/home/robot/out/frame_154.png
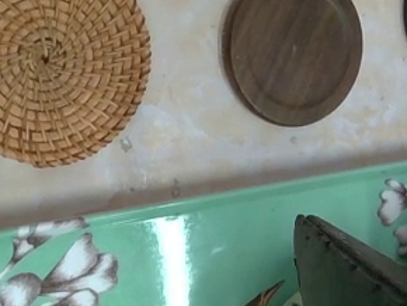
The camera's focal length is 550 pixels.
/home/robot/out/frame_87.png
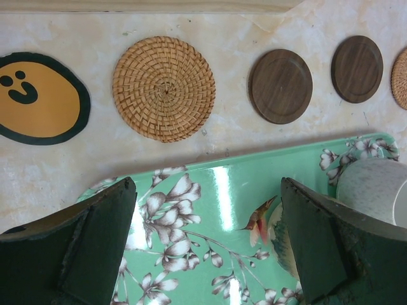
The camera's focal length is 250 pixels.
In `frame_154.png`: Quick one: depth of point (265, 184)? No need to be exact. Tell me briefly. 32 cm, roughly.
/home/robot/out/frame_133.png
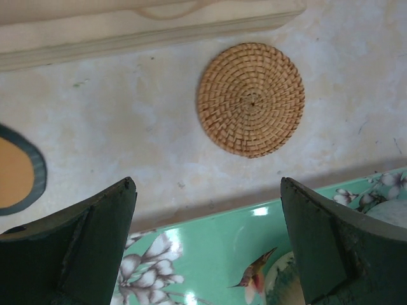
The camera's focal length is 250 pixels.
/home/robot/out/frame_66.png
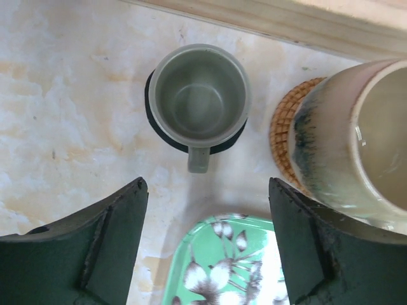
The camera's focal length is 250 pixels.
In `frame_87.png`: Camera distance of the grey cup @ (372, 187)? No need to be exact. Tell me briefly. Looks like 29 cm.
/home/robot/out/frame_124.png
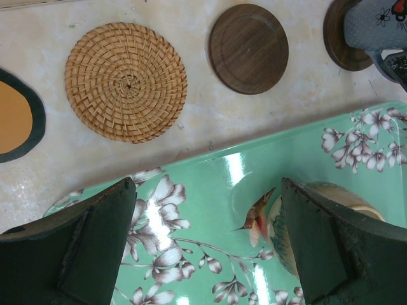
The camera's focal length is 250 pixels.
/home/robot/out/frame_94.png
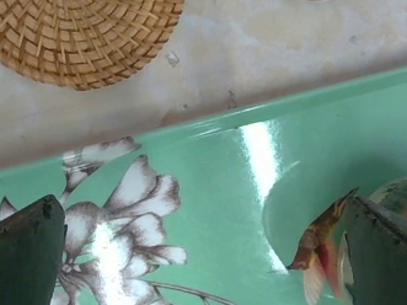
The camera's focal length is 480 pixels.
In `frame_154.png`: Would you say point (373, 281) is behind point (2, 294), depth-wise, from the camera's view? no
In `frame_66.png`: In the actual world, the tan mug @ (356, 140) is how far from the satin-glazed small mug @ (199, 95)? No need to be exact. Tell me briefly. They're about 12 cm apart.
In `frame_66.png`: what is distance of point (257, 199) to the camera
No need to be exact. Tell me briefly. About 22 cm.
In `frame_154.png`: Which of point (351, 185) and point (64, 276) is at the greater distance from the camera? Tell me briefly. Point (351, 185) is farther.
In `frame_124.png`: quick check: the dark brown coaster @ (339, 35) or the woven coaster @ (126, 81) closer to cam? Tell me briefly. It's the woven coaster.
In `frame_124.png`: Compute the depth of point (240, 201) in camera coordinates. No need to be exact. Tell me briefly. 28 cm from the camera.
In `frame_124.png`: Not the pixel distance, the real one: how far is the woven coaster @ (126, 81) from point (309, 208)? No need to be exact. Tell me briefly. It comes to 19 cm.
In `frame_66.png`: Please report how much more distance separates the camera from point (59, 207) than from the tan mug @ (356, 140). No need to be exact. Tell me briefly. 8 cm farther.
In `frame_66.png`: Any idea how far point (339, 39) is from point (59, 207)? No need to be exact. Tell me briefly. I get 27 cm.
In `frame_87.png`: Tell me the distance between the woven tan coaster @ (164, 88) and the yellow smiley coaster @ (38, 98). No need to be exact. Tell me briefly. It's about 12 cm.
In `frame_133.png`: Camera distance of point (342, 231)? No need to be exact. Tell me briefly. 8 cm from the camera.
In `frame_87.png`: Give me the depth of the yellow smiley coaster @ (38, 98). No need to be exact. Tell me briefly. Around 22 cm.
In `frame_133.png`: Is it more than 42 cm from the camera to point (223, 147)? no
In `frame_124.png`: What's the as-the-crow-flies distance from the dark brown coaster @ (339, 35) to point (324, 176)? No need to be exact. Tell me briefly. 17 cm or so.
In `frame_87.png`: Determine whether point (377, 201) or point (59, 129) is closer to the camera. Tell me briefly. Point (59, 129) is nearer the lens.
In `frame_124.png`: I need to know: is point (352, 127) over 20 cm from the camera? yes
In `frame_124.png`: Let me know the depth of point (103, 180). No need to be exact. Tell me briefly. 24 cm from the camera.
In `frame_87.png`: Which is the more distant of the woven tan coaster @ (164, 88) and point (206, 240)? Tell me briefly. My answer is point (206, 240).
